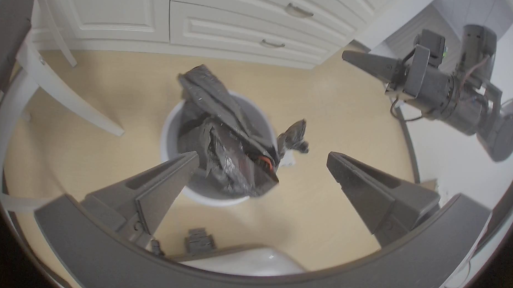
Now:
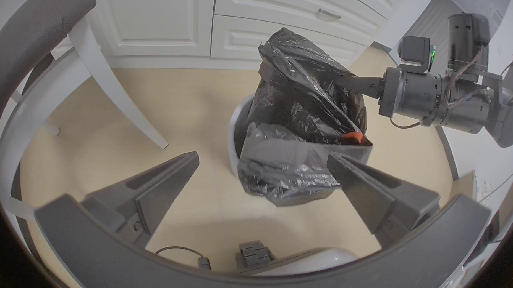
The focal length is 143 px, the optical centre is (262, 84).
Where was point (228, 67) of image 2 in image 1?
[190, 54]
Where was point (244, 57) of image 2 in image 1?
[204, 45]
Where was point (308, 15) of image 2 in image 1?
[276, 8]
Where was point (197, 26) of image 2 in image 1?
[154, 11]
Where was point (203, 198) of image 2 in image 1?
hidden
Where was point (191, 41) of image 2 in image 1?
[149, 27]
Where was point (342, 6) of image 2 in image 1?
[317, 3]
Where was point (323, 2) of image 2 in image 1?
out of view
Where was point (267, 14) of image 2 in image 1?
[230, 4]
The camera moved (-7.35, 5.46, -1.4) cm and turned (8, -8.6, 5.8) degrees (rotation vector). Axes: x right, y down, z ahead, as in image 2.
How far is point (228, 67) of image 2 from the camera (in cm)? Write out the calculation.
Match in image 1: (190, 54)
Lens distortion: too large to triangulate
Depth: about 61.6 cm
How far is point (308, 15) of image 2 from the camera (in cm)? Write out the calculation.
Match in image 1: (276, 8)
Lens distortion: too large to triangulate
Depth: about 46.5 cm
